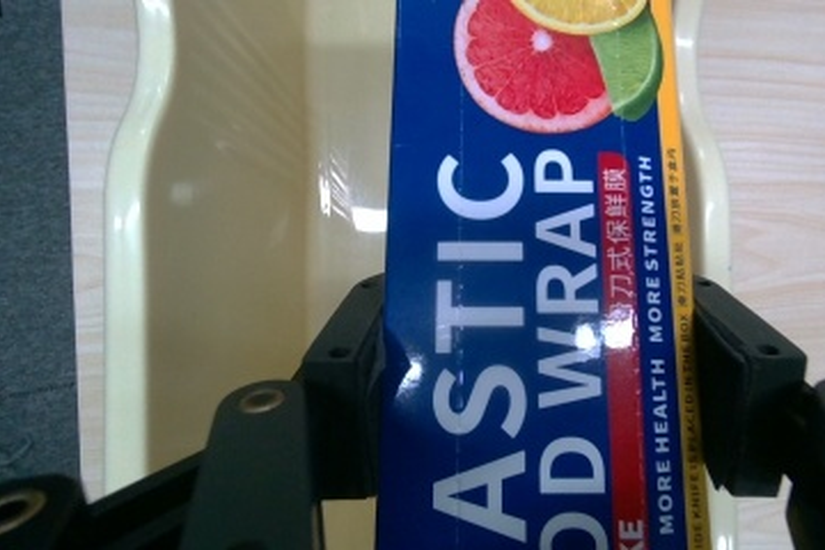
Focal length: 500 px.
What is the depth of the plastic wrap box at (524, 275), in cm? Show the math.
Physical span ≈ 5.4 cm
Opposite edges: (386, 275), (693, 275)
Span in the image = 693 - 386 = 307 px
Distance from the camera = focal length * physical span / span in the image = 500 * 5.4 / 307 = 8.8 cm
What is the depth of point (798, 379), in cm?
7.3
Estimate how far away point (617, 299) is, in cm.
8.6
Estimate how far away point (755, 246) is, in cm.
31.8
